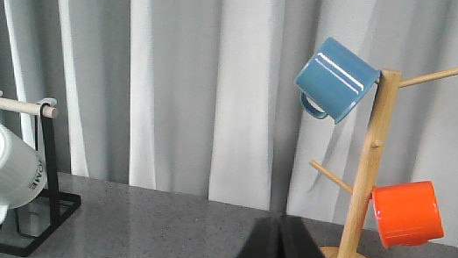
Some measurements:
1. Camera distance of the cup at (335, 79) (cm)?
44.2
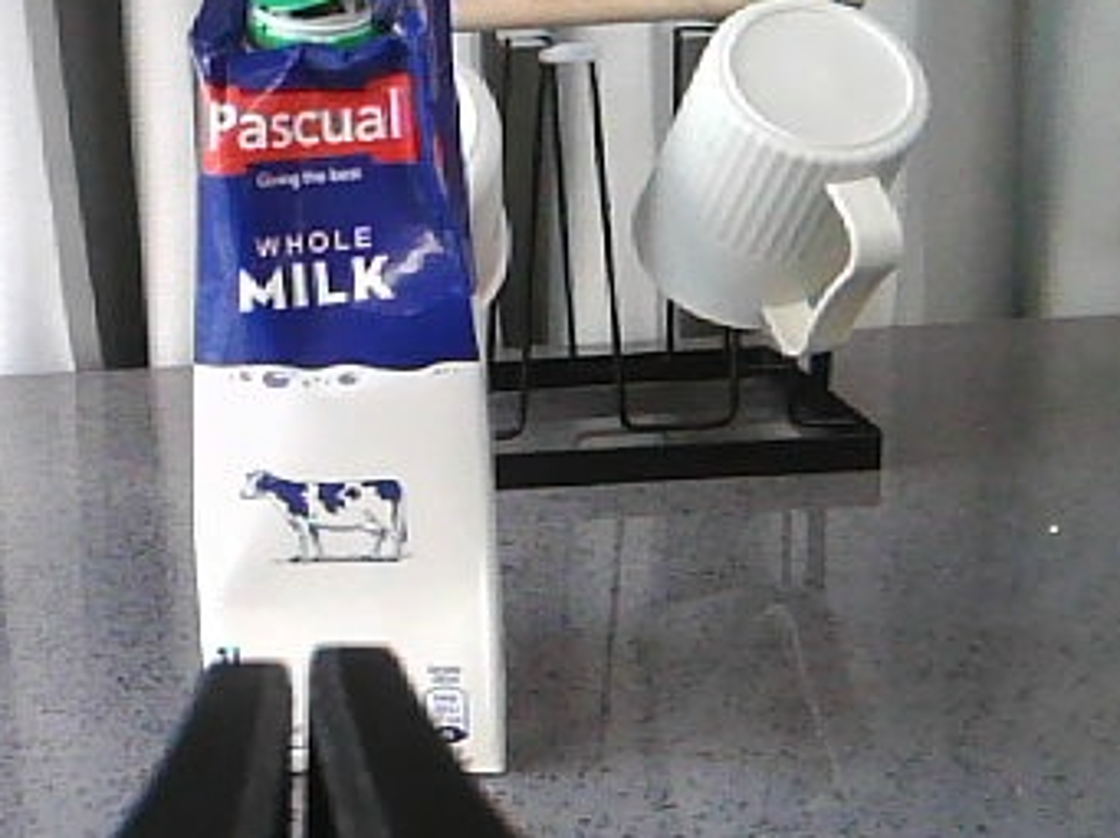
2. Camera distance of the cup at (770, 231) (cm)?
56.1
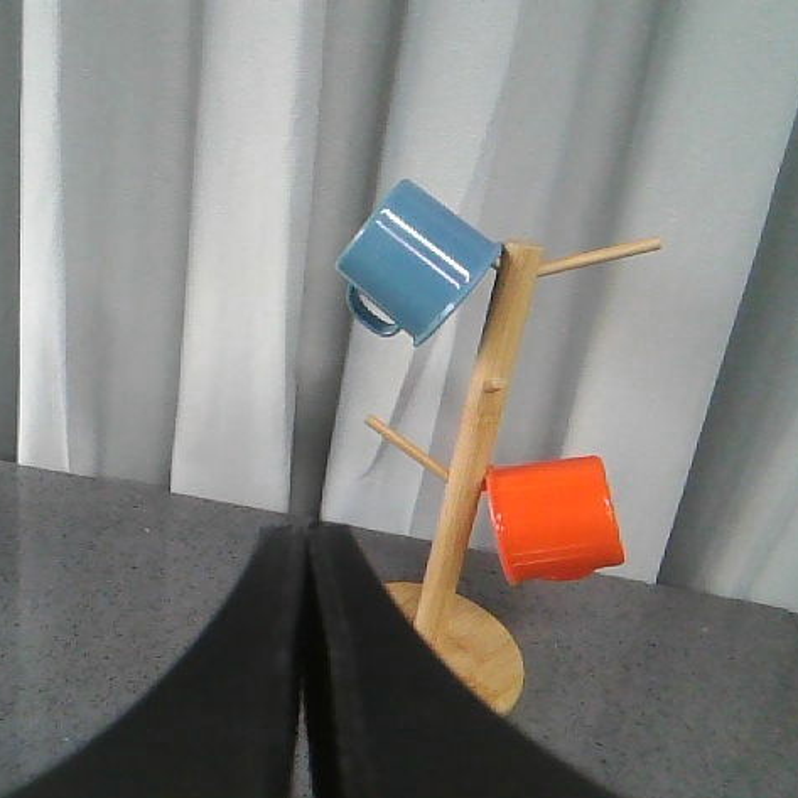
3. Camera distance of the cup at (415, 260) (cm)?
44.2
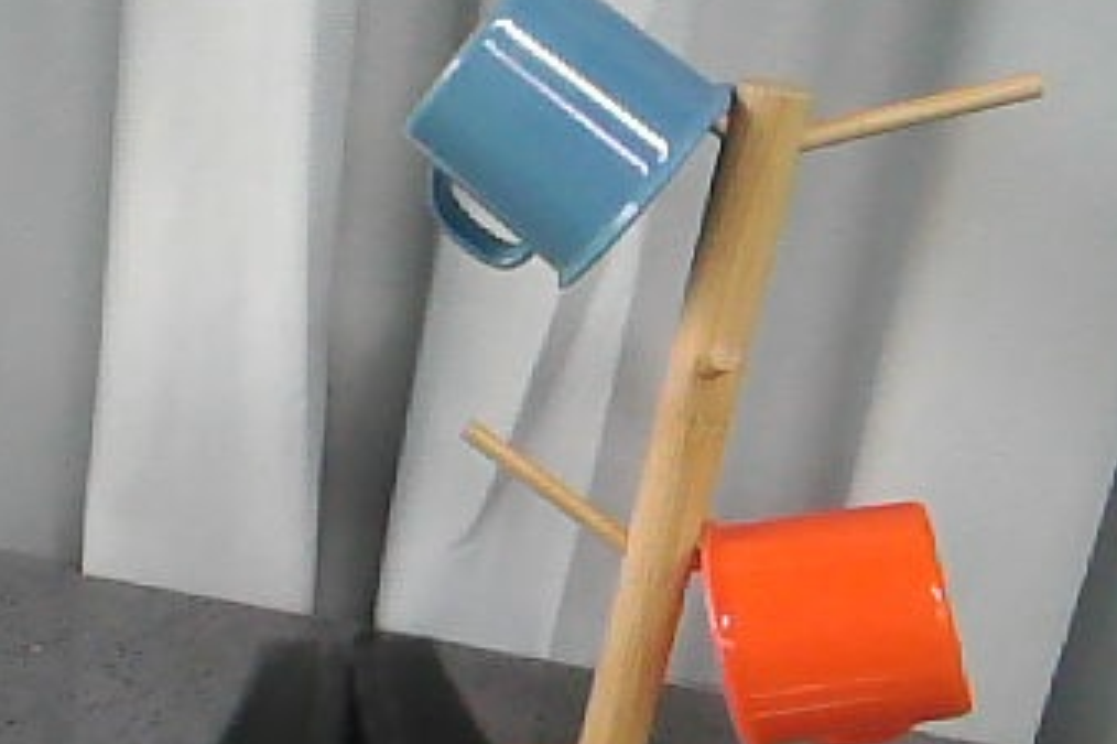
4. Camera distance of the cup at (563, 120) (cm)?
44.1
